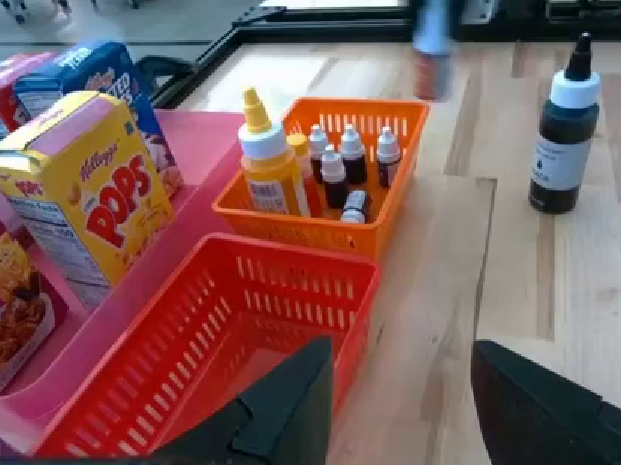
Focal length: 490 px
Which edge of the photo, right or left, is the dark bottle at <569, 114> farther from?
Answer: Left.
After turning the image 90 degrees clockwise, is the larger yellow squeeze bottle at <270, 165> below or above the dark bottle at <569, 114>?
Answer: Above.
